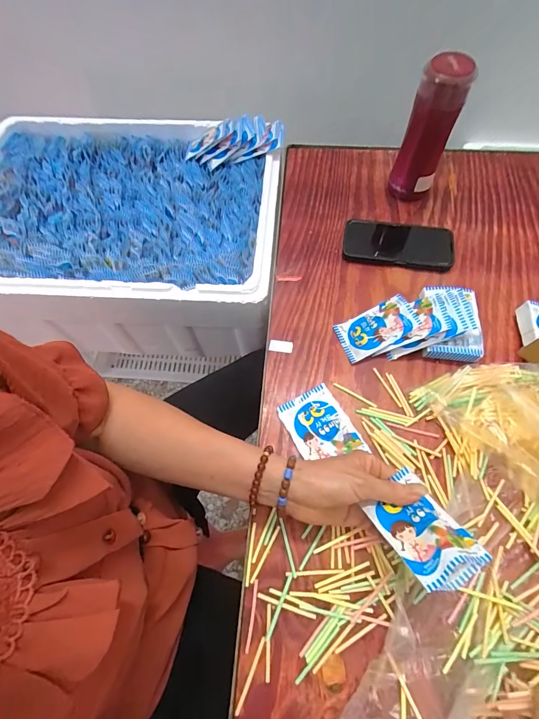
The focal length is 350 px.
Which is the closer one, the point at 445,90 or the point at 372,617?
the point at 372,617

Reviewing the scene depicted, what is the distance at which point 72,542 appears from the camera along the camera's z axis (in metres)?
0.248

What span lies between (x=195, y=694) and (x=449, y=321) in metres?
0.631

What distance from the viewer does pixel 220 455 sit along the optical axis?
344 millimetres

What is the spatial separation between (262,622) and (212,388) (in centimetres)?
37.4

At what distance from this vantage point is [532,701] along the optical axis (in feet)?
0.889

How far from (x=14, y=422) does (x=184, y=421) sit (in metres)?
0.172

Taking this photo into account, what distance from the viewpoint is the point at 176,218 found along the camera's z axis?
0.639m

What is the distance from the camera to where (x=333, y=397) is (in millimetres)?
446

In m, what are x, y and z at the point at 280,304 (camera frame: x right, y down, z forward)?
(0.017, -0.083, 0.519)

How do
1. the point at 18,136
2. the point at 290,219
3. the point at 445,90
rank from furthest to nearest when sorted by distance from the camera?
the point at 18,136 > the point at 290,219 > the point at 445,90

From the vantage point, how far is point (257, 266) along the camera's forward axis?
541 mm

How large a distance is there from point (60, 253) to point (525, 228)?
2.544 feet

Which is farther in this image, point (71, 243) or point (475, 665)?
point (71, 243)

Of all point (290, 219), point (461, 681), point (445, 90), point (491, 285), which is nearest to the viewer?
point (461, 681)

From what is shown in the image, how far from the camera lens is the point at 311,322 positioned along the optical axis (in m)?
0.505

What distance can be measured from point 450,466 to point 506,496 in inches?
2.63

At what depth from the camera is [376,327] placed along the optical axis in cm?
47.4

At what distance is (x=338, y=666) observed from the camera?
33.6 centimetres

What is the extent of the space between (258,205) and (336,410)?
382mm

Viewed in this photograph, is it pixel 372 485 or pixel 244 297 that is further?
pixel 244 297

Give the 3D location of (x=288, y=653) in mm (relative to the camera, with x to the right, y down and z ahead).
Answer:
(18, 289, 341)

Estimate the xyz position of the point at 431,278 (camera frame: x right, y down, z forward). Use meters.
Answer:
(0.248, -0.124, 0.532)
